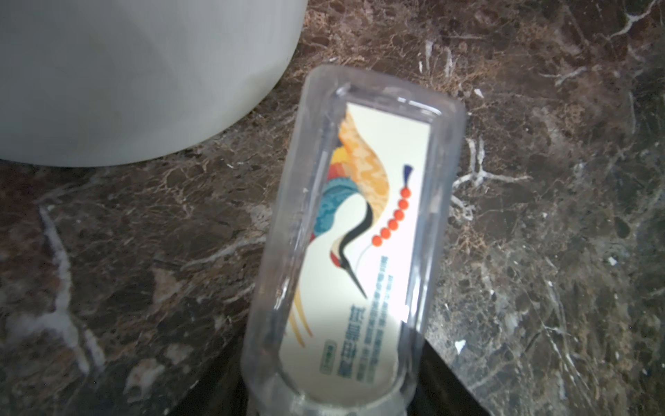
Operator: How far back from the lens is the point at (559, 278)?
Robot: 6.4 inches
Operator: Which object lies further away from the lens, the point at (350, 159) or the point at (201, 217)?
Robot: The point at (201, 217)
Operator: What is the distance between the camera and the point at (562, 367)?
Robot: 5.9 inches
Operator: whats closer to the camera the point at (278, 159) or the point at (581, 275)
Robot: The point at (278, 159)
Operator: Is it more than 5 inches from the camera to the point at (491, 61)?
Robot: Yes
